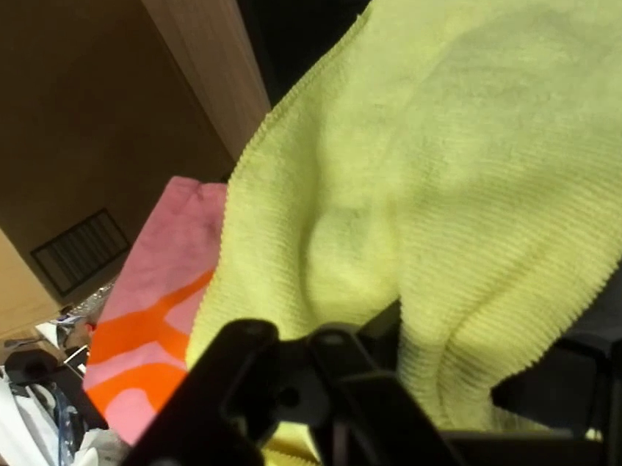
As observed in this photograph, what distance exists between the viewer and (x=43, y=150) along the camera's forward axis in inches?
16.39

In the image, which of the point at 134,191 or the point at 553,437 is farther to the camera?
the point at 134,191

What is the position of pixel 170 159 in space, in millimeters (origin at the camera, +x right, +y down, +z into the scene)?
(-137, -72, 530)

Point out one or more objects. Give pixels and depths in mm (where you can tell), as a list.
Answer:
- yellow cloth [503, 133]
- pink cloth [150, 323]: 226 mm

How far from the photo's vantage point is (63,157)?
1.410 feet

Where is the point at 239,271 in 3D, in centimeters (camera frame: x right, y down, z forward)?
(-2.3, 1.3, 17.5)

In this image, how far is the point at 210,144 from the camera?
0.591 m

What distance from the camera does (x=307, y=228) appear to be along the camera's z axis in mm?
178

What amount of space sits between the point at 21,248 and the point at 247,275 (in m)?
0.275

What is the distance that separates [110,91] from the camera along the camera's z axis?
19.35 inches

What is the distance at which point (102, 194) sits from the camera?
17.76 inches

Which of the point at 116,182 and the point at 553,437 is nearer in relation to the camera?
the point at 553,437

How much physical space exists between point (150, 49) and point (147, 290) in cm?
39.2

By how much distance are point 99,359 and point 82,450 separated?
78.5 cm

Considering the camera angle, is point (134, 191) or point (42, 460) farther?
point (42, 460)

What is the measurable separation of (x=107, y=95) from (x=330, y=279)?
0.396 metres

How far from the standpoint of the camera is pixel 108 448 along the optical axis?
89.0 cm

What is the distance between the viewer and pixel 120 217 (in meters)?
0.461
